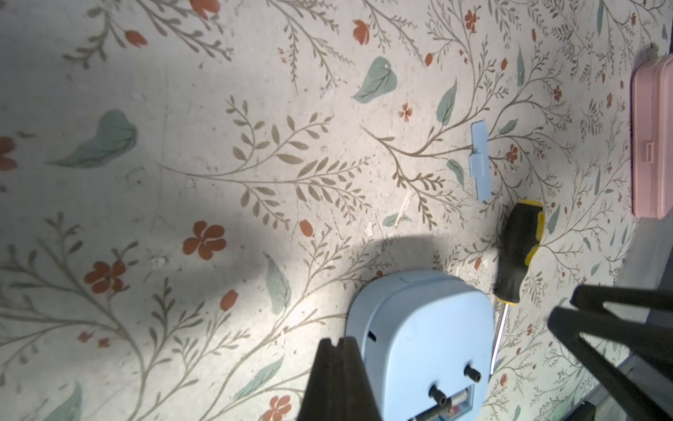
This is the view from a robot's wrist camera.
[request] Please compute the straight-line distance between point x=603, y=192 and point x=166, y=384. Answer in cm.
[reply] approximately 47.0 centimeters
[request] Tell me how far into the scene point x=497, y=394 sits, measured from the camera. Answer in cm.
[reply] approximately 24.1 centimeters
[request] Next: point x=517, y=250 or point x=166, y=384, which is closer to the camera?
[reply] point x=166, y=384
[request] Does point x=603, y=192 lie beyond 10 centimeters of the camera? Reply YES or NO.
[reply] YES
